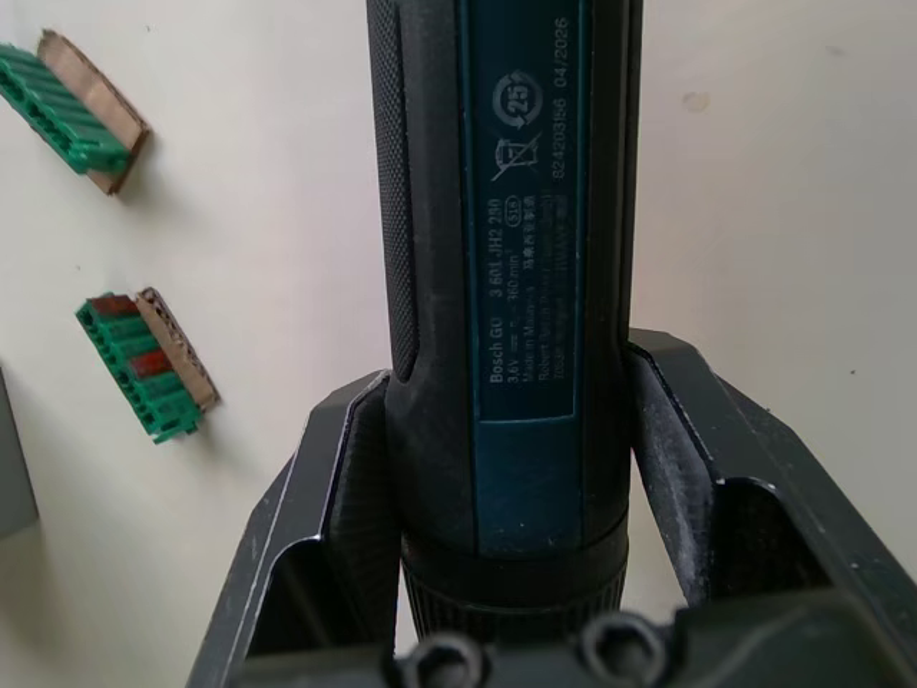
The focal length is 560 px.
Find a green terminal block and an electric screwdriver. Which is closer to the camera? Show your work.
Green terminal block: at (72, 129), depth ≈ 14.3 cm
Electric screwdriver: at (505, 99), depth ≈ 6.1 cm
Compare the depths: 6.1 < 14.3
Closer to the camera: electric screwdriver
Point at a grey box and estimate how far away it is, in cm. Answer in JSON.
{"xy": [17, 500], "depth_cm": 19.3}
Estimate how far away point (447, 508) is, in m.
0.08
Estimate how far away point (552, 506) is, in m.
0.07
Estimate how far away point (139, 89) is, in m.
0.15
